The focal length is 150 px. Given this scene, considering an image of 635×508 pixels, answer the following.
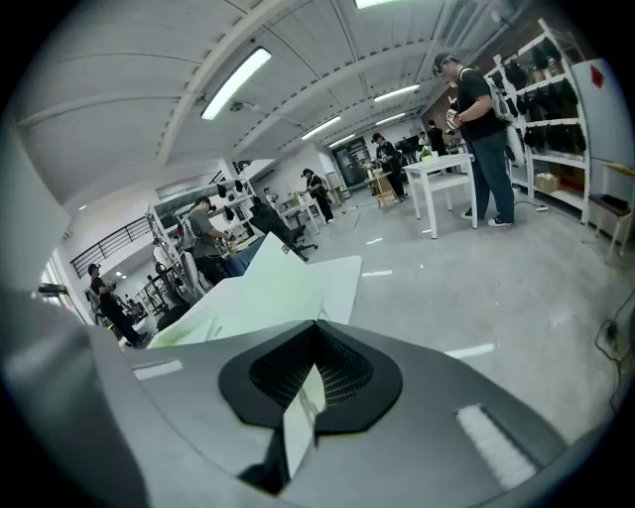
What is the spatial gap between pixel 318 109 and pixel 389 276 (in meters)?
4.339

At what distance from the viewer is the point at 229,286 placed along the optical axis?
1.865 ft

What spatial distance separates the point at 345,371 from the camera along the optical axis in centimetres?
6.9

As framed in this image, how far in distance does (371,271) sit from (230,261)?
5.715ft

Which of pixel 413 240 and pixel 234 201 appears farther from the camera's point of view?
pixel 234 201

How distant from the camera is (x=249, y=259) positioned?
178.4 centimetres

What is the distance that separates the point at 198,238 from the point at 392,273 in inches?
84.16

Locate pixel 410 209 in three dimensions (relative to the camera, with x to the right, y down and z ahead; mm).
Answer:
(1687, -714, 2439)

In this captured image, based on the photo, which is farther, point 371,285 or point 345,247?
point 345,247

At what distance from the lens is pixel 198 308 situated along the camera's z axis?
50.4 centimetres

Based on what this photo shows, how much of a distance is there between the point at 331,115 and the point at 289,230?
4122mm

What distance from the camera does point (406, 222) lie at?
2098 millimetres

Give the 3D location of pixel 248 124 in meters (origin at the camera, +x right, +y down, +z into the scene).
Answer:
(-1.528, -2.761, 2.586)

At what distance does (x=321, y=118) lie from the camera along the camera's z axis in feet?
12.128

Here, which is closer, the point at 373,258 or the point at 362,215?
the point at 373,258

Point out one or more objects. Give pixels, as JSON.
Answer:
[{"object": "cover", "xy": [268, 288]}]

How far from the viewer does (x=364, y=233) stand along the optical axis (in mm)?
2397

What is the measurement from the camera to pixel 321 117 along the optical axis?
362.6 cm
